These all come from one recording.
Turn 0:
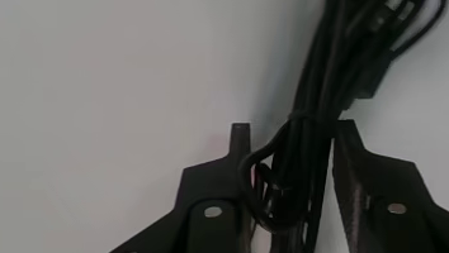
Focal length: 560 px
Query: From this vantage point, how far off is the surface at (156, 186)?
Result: 18.3 cm.
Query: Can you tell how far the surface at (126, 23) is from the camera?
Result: 19.0 cm.
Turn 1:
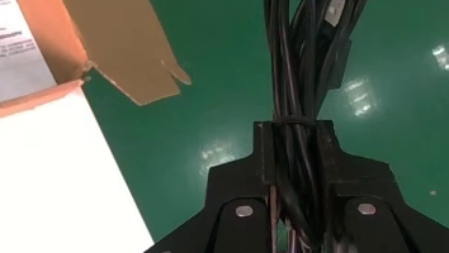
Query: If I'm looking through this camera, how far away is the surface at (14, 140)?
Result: 50.3 cm.
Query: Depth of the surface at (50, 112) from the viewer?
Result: 53.3 cm.
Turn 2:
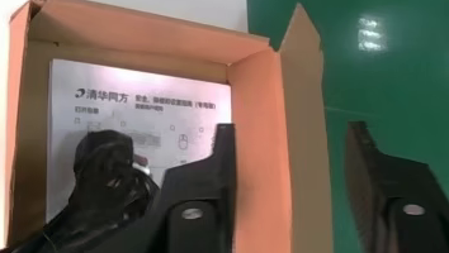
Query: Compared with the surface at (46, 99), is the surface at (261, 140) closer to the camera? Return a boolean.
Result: False
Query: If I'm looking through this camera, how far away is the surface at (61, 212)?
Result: 34.7 cm.
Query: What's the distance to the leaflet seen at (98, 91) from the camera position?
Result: 39.9 cm.
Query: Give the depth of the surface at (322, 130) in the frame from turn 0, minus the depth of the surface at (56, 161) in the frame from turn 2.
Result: -22.4 cm.
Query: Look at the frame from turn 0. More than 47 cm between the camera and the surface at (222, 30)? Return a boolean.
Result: False
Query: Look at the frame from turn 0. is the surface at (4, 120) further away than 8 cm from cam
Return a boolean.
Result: True
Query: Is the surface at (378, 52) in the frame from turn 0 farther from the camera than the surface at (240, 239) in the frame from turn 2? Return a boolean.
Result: False
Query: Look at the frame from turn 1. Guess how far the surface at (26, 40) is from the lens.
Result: 53.8 cm.
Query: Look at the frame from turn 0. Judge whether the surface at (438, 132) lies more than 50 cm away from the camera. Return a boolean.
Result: False
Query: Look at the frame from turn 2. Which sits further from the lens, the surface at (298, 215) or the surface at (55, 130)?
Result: The surface at (298, 215).
